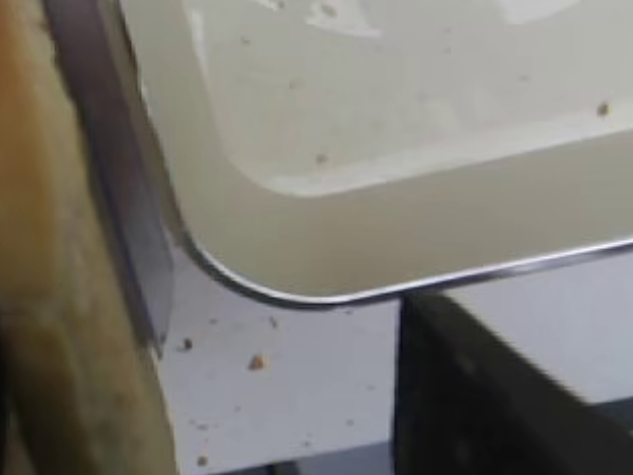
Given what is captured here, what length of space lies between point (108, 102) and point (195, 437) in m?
0.093

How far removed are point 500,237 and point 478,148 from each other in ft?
0.067

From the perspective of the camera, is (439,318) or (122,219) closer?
(439,318)

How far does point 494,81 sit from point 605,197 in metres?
0.029

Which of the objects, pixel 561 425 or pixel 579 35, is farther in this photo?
pixel 579 35

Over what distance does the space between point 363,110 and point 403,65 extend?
11mm

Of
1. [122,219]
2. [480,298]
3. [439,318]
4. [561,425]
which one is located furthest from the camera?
[480,298]

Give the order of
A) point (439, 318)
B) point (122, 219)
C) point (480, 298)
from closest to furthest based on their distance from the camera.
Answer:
1. point (439, 318)
2. point (122, 219)
3. point (480, 298)

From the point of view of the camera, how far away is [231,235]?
185mm

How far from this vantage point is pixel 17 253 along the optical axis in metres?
0.110

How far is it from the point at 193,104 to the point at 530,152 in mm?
67

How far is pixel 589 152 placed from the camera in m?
0.199

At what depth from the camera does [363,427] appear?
0.780 ft

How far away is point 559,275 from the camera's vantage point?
0.221m

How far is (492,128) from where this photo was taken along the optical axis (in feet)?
0.648

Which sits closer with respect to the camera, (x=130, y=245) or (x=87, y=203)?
(x=87, y=203)

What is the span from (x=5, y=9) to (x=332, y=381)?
12.9 centimetres

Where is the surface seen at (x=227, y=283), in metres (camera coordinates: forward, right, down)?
(0.180, -0.016, 0.008)

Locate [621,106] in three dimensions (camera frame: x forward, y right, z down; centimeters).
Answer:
(19.8, 5.8, -2.6)

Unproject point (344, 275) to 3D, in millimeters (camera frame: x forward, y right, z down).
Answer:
(187, 5, 7)

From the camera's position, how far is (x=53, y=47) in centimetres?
13.0

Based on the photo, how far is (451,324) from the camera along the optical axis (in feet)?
0.363

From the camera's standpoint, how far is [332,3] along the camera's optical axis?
180 mm
